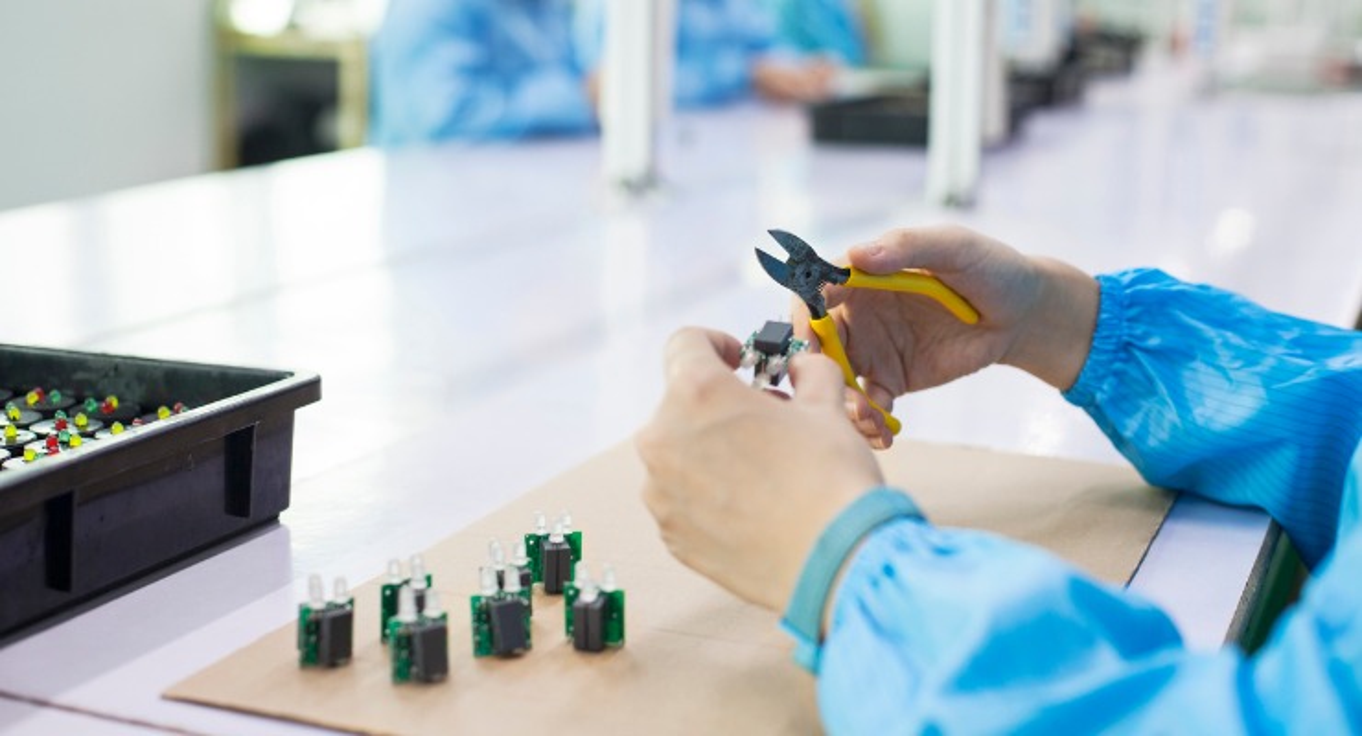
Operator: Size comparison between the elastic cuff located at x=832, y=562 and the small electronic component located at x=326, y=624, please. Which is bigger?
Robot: The elastic cuff.
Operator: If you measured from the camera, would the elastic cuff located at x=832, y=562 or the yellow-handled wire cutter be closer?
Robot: The elastic cuff.
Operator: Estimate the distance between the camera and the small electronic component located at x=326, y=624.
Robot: About 100.4cm.
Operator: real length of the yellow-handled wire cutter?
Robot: About 11.4cm.
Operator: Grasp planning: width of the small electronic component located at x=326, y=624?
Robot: About 2.3cm.
